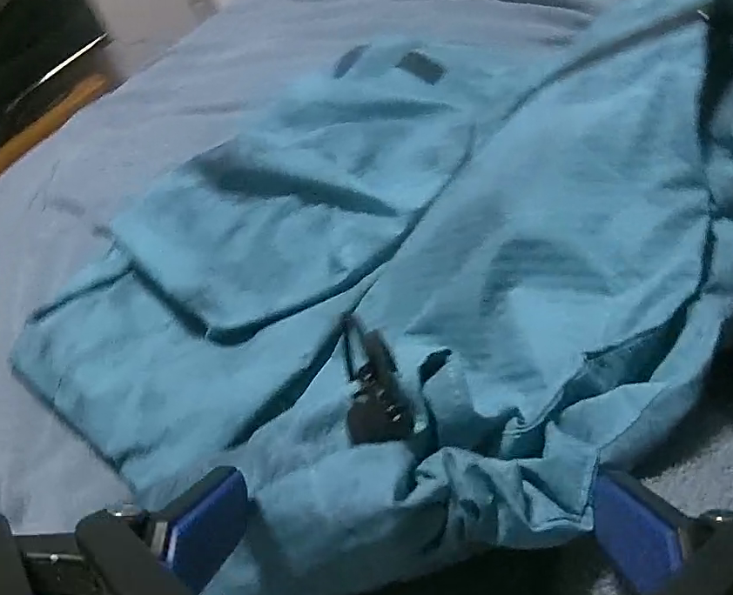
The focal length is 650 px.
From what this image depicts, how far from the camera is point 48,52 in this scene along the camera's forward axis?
172.2 centimetres

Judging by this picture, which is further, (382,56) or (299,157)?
(382,56)

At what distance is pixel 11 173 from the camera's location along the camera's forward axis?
1.108 m

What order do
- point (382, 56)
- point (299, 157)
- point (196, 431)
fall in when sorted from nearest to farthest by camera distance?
1. point (196, 431)
2. point (299, 157)
3. point (382, 56)

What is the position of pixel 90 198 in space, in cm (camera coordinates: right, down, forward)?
(-38.9, -14.1, 84.4)

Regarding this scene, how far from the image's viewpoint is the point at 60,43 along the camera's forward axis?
1.733 meters

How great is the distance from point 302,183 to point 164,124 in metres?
0.470

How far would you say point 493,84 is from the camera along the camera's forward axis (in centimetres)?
65.2

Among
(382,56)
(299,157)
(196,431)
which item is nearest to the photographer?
(196,431)

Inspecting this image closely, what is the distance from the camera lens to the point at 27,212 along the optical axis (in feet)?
3.037

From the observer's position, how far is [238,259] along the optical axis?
0.586 metres

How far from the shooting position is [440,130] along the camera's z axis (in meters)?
0.631

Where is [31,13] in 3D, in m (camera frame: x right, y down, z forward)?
(-1.026, -0.867, 1.639)

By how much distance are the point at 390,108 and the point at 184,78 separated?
0.570m

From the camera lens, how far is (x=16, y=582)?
7.3 centimetres

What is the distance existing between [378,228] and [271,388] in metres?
0.169

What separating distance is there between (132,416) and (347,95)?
1.321ft

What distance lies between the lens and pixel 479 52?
701mm

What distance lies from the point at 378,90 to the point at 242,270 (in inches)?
10.27

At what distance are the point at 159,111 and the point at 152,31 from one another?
1.199m

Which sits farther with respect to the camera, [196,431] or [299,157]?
[299,157]

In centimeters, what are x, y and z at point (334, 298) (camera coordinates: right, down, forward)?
(-2.6, 0.1, 52.8)
